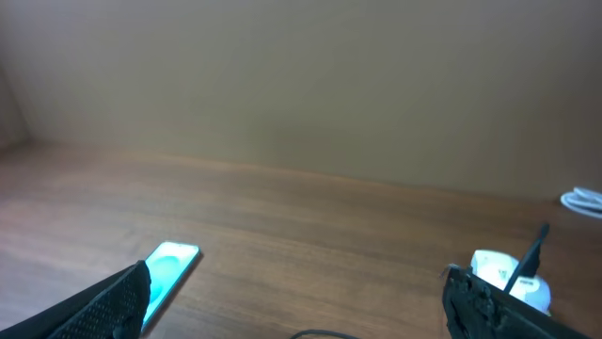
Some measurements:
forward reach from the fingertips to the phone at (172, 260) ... 27 cm
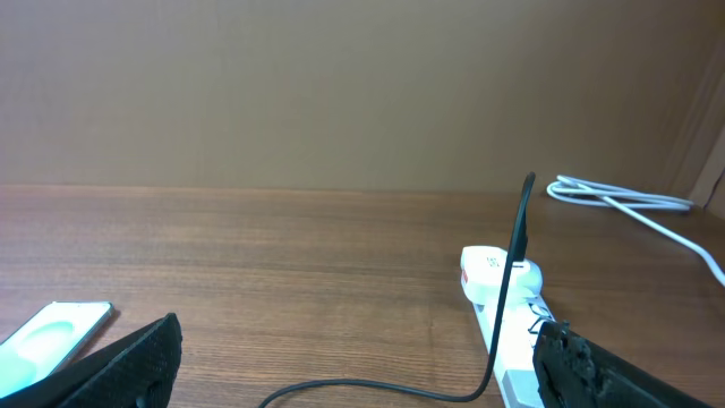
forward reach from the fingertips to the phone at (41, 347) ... 16 cm
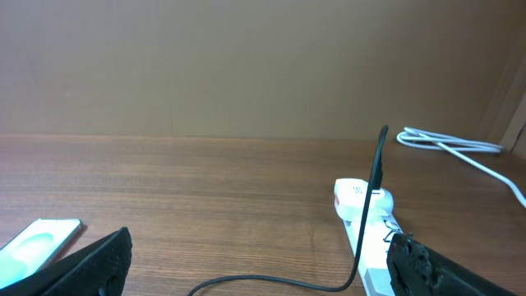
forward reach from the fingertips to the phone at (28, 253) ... 16 cm
